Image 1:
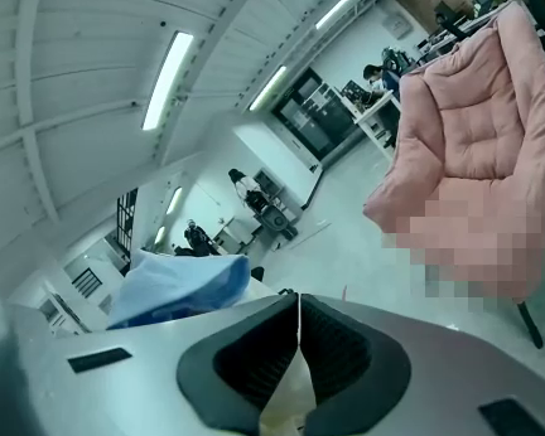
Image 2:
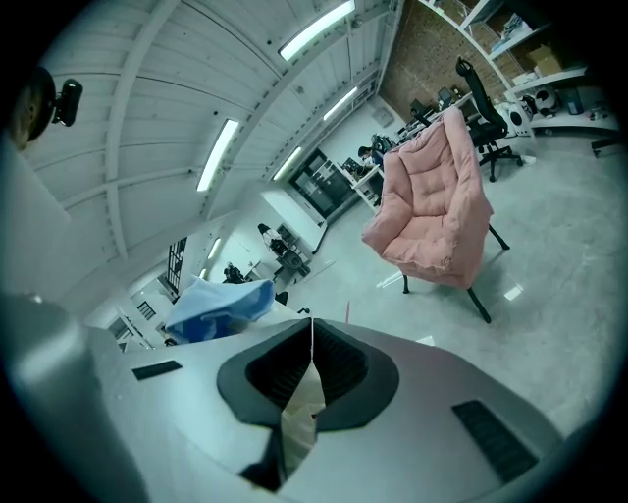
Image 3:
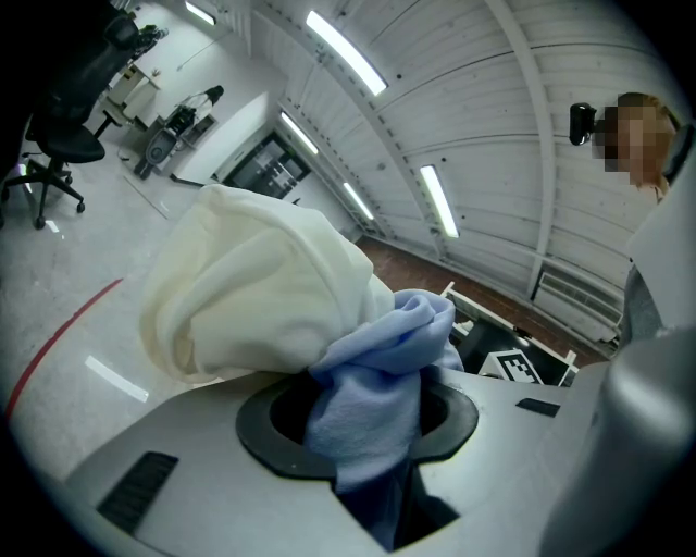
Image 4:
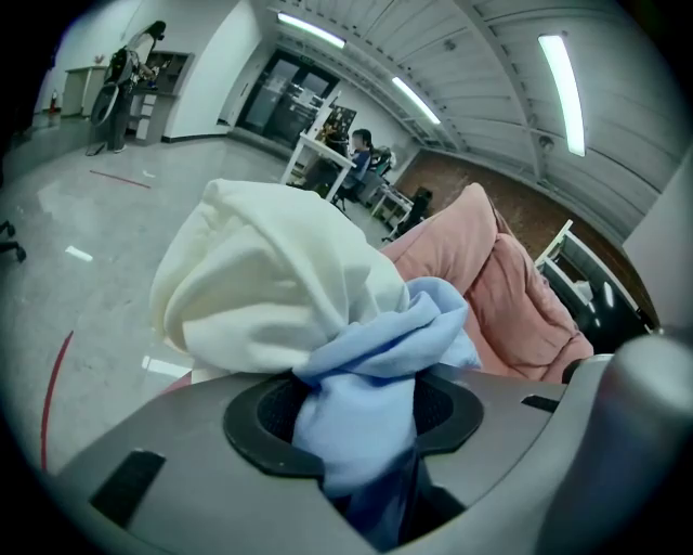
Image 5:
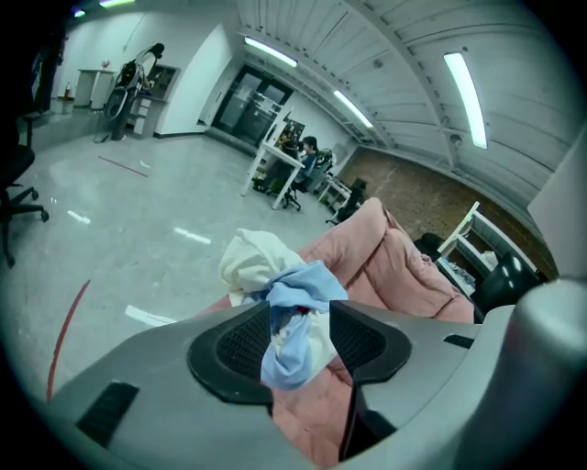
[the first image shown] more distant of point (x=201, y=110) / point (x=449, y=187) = point (x=201, y=110)
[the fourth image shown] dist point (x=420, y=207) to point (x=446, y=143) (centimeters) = 277
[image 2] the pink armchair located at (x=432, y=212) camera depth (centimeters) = 74
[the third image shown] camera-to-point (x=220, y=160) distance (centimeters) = 279
